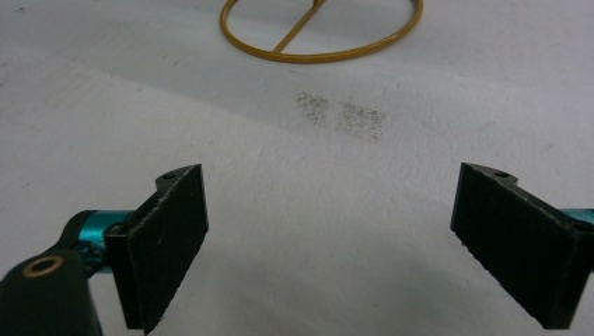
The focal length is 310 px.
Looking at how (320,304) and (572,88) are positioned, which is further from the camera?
(572,88)

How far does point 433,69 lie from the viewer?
0.599 feet

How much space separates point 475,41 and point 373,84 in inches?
3.22

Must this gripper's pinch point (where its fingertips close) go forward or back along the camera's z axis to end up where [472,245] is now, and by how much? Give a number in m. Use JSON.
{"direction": "back", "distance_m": 0.024}

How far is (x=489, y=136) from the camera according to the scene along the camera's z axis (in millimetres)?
146

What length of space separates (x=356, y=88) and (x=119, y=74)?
0.16 m

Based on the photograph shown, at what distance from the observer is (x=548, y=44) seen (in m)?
0.19

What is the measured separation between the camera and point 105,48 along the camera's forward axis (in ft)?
0.77

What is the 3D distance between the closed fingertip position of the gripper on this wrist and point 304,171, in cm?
3.2

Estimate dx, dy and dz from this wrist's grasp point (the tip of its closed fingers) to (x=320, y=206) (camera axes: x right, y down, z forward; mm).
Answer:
(1, 10, 18)

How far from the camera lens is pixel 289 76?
0.19 m

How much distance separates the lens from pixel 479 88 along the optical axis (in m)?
0.17

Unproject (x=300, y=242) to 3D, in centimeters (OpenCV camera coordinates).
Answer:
(0.2, 3.0, 12.1)

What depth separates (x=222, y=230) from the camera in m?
0.13

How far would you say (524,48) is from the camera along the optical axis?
0.19 metres

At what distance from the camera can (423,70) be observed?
18.3 cm

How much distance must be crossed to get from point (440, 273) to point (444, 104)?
9.4 centimetres

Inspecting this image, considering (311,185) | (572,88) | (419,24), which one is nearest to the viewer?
(311,185)

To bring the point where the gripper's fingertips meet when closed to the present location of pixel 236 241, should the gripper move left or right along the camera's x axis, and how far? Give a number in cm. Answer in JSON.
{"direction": "left", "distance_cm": 3.3}

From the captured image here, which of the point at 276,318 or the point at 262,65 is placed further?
the point at 262,65

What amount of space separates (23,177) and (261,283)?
0.464 feet

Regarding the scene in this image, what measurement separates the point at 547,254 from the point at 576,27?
21.6 cm

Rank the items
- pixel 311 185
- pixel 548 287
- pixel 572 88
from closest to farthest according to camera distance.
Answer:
pixel 548 287, pixel 311 185, pixel 572 88

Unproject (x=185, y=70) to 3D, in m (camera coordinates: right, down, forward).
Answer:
(-0.075, -0.066, 0.205)

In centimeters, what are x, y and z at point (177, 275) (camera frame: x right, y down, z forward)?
(-3.1, 2.8, 7.8)

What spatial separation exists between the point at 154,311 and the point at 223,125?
0.378ft

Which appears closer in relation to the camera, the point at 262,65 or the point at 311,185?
the point at 311,185
